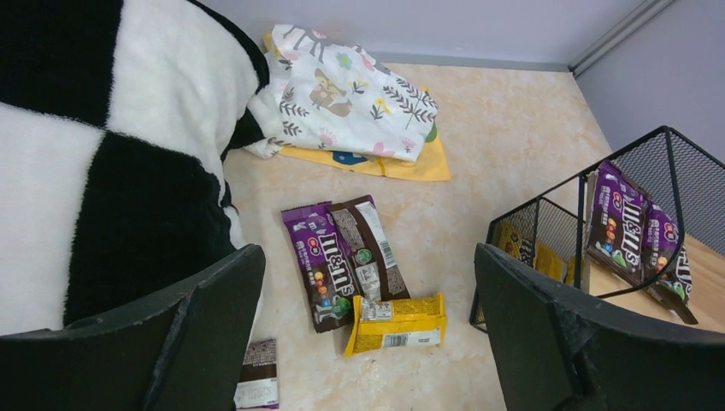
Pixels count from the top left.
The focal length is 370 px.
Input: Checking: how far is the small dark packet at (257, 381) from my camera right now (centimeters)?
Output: Depth: 34.0 centimeters.
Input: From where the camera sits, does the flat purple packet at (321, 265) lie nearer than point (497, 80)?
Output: yes
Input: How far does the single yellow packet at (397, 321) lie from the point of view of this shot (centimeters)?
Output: It's roughly 40.1 centimeters from the lens.
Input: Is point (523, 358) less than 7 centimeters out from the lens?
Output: no
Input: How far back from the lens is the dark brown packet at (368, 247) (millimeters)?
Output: Depth: 428 millimeters.
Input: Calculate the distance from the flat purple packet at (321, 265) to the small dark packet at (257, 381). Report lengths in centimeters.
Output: My estimate is 12.7 centimeters.
